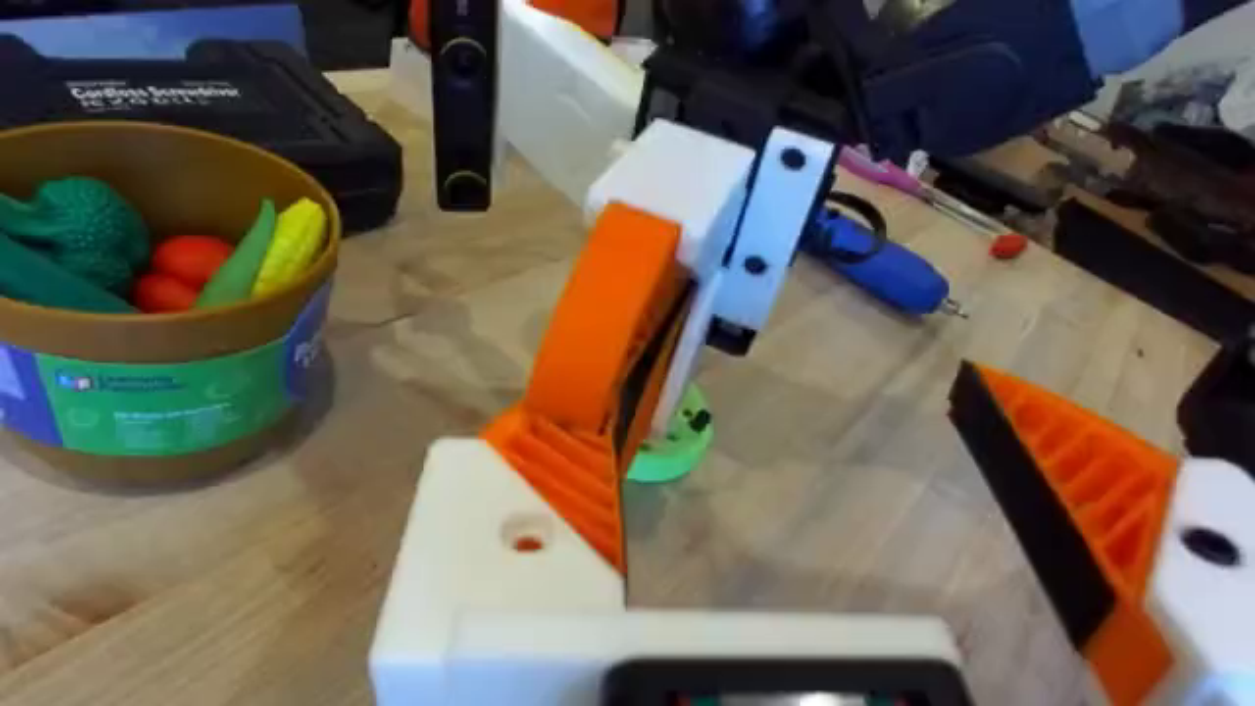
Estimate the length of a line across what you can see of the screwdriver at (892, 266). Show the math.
Actual size ≈ 4.6 cm
Endpoints: (875, 297), (903, 248)
Apparent size = √((903 - 875)² + (297 - 248)²) = 56 px
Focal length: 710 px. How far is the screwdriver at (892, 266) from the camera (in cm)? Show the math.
Depth = focal length × actual size / apparent size = 710 × 4.6 / 56 = 58.3 cm
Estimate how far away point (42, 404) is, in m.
0.25
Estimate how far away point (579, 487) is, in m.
0.12
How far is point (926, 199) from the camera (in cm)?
85.2
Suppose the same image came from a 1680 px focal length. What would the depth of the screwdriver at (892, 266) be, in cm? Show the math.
Depth = focal length × actual size / apparent size = 1680 × 4.6 / 56 = 138.0 cm
